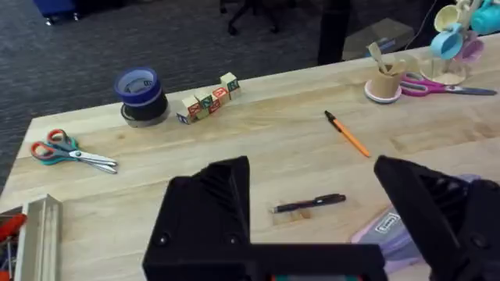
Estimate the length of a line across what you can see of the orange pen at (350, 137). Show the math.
Physical size ≈ 14.2 cm
Opposite edges: (324, 112), (369, 156)
Apparent size = √((369 − 324)² + (156 − 112)²) = 63 px
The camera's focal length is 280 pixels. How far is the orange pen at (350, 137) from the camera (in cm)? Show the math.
Depth = focal length × physical size ÷ apparent size = 280 × 14.2 ÷ 63 = 63.1 cm
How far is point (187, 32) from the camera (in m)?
2.538
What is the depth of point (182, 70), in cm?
220.3
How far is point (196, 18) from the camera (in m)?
2.660
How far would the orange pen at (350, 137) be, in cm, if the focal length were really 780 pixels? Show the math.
Depth = focal length × physical size ÷ apparent size = 780 × 14.2 ÷ 63 = 175.8 cm
